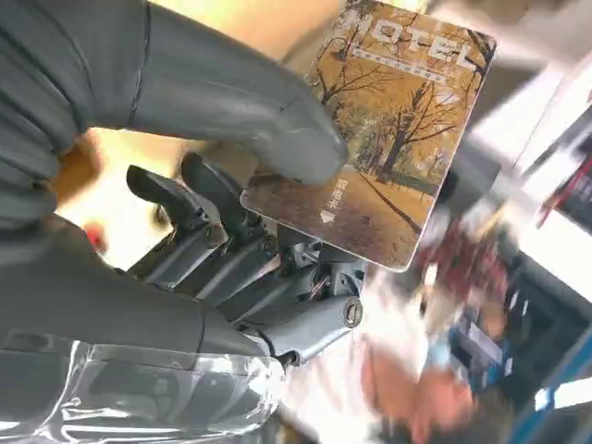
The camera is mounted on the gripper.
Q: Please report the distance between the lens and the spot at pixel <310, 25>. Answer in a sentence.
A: It's about 492 mm away.
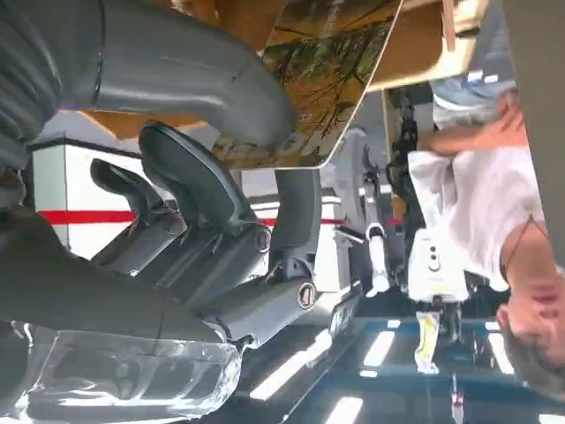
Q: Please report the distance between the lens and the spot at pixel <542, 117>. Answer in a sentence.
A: It's about 257 mm away.
